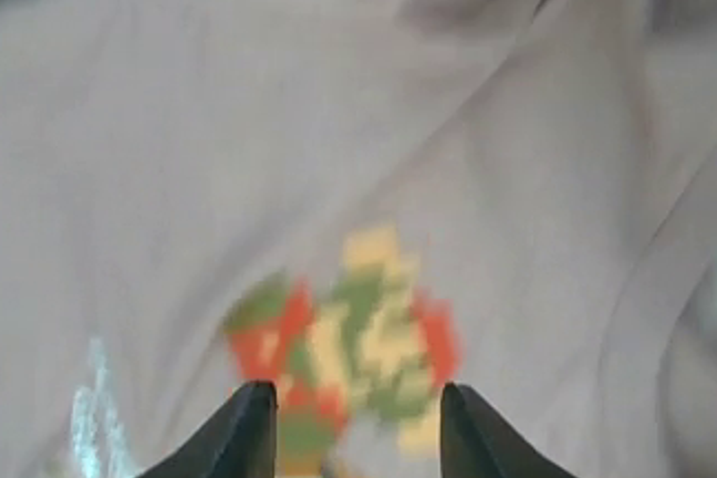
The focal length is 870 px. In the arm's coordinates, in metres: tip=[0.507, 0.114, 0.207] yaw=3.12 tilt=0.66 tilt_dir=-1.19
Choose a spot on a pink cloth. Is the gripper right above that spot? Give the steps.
Pink cloth: at (417, 113)
Where the gripper would land: (508, 213)
Error right in the picture ≈ -0.032 m
Error up in the picture ≈ 0.036 m
Picture right, in the arm's axes = (cos(yaw), sin(yaw)) = (cos(3.12), sin(3.12)) = (-1.000, 0.022)
Picture up, in the arm's axes = (-sin(yaw), cos(yaw)) = (-0.022, -1.000)
Move = error right × picture right + error up × picture up = -0.032 × (-1.000, 0.022) + 0.036 × (-0.022, -1.000) = (0.031, -0.037) m
New position = tip + move = (0.507, 0.114) + (0.031, -0.037) = (0.538, 0.077) m
Length of the move = √(0.031² + (-0.037)²) = 0.048 m
Lined up (within 0.02 m)? 0.048 ≥ 0.02, so no
